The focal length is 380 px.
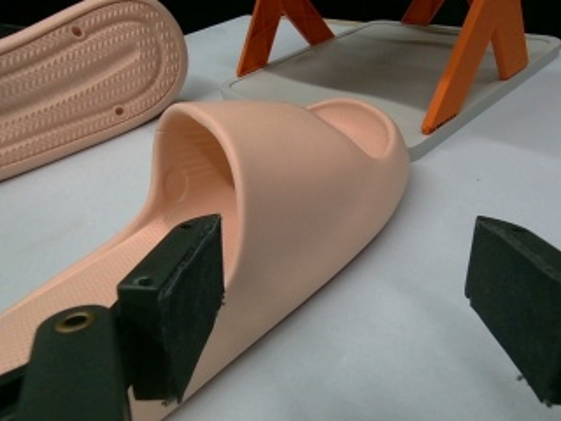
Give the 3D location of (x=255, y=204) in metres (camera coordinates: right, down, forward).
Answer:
(-0.010, -0.002, 0.151)

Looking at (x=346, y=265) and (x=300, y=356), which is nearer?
(x=300, y=356)

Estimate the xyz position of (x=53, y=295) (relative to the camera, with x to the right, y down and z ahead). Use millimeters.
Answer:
(-104, 39, 183)

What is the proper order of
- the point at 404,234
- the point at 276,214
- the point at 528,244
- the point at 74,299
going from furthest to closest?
the point at 404,234, the point at 74,299, the point at 276,214, the point at 528,244

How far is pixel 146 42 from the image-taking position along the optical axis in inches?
13.75

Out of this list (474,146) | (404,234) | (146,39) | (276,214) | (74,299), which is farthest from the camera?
(146,39)

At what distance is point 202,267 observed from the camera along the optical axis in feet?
0.284

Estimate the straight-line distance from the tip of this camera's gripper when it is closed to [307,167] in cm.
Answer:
6.3

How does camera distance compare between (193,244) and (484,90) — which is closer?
(193,244)

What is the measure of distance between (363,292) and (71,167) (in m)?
0.291

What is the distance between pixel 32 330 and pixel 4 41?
0.254 m

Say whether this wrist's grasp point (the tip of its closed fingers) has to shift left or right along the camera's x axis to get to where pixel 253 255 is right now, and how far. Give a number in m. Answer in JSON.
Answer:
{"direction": "left", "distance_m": 0.028}

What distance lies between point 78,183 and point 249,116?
0.704ft

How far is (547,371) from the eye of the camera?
0.225ft

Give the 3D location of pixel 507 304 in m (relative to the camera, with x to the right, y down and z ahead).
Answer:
(0.051, 0.021, 0.082)

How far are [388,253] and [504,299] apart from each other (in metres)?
0.112

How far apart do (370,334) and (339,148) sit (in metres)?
0.087

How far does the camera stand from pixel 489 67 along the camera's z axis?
324 millimetres

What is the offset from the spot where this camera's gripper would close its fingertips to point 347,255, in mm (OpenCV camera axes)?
(16, 15, 70)

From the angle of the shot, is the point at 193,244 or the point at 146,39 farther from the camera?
the point at 146,39

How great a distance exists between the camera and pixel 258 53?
0.416 m

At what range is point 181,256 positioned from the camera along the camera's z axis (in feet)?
0.262

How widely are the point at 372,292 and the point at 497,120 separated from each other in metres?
0.186

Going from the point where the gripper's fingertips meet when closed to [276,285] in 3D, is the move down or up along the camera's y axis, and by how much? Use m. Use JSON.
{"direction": "down", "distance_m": 0.025}

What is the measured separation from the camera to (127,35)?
13.41 inches

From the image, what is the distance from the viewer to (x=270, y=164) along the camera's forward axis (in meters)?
0.159

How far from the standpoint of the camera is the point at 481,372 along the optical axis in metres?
0.140
